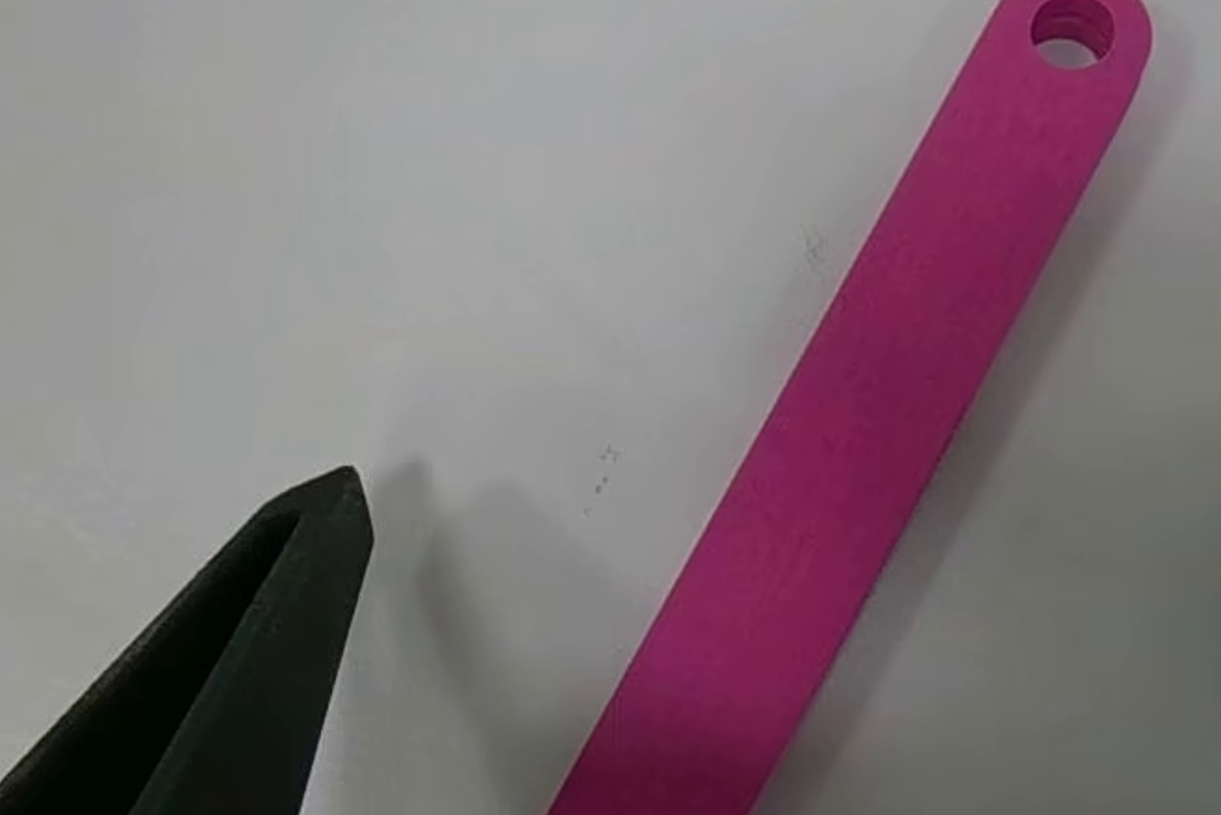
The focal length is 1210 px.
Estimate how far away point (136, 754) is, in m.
0.092
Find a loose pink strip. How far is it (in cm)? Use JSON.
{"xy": [822, 500], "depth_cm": 12.6}
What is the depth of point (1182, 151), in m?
0.139
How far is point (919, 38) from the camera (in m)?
0.145
